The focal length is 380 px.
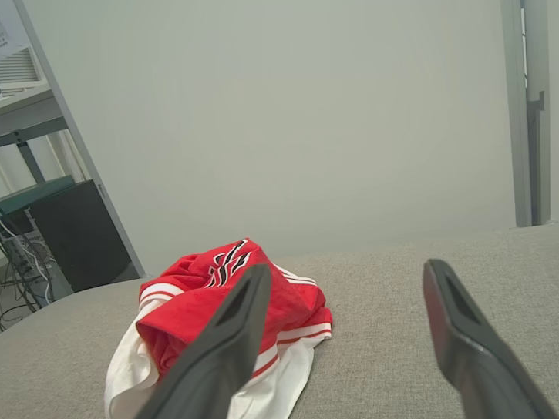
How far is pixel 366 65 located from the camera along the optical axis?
0.723 meters

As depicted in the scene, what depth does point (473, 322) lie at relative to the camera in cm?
7.5

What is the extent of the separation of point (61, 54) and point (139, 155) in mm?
264

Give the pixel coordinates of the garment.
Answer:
(193, 318)

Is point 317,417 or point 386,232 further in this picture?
point 386,232

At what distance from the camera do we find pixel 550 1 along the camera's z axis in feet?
1.932

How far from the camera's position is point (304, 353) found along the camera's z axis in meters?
0.311

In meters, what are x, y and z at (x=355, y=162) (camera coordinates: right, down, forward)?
(0.159, -0.098, 0.791)

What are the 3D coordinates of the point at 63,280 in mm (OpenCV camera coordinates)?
(-866, 294, 1676)

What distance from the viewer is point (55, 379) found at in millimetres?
424

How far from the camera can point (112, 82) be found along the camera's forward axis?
0.918m

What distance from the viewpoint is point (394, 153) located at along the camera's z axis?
75.8 cm

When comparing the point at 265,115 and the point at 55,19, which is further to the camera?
the point at 55,19

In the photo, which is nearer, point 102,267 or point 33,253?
point 33,253

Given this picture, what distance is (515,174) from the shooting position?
690mm

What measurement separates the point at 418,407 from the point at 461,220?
601 millimetres

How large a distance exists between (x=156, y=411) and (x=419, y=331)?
289 millimetres

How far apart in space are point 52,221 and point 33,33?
930mm
